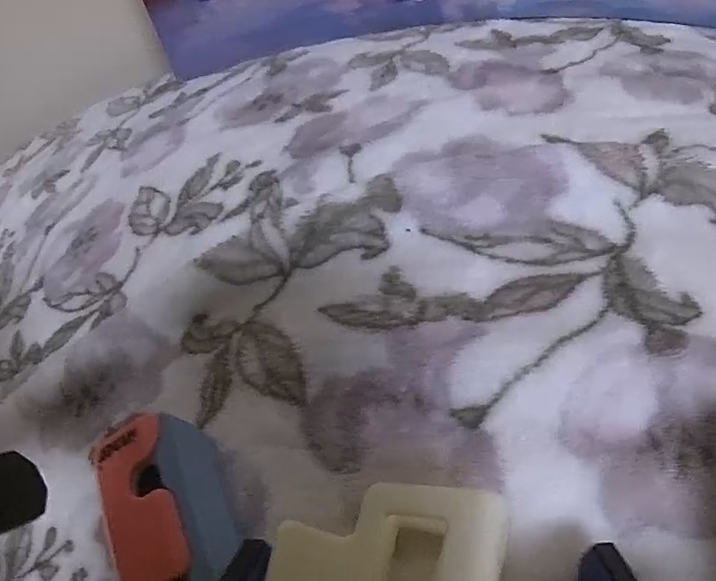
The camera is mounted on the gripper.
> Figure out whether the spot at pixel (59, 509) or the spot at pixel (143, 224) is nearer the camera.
the spot at pixel (59, 509)
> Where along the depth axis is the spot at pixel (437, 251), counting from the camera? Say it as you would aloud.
eighteen centimetres
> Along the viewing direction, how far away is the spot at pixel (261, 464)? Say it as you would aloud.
fifteen centimetres
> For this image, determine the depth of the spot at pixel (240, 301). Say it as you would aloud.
nineteen centimetres
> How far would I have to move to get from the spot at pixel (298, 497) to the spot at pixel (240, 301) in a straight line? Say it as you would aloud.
eight centimetres
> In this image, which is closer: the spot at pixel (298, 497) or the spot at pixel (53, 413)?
the spot at pixel (298, 497)
